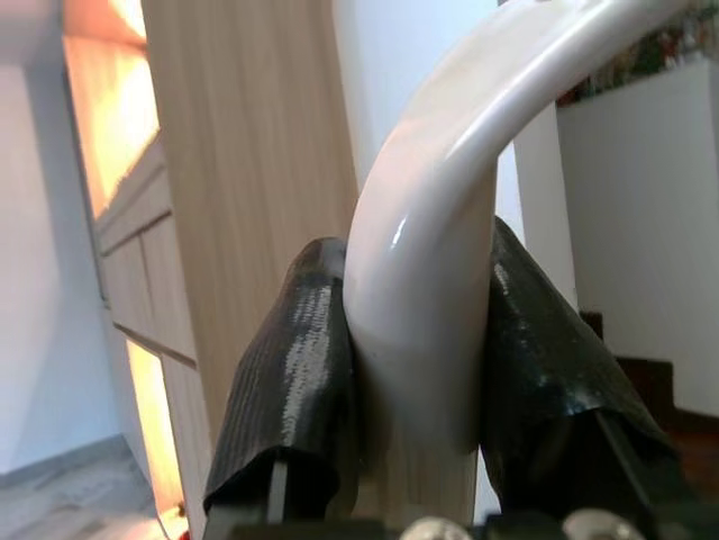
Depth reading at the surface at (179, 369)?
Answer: 93.3 centimetres
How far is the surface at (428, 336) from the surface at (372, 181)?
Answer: 2.4 centimetres
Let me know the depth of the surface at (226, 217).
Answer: 84.8 centimetres
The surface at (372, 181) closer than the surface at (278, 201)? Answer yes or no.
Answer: Yes
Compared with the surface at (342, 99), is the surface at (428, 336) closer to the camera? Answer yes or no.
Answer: Yes
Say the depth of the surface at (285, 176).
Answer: 90.8 centimetres
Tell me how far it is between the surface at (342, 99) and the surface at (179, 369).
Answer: 66.3 centimetres
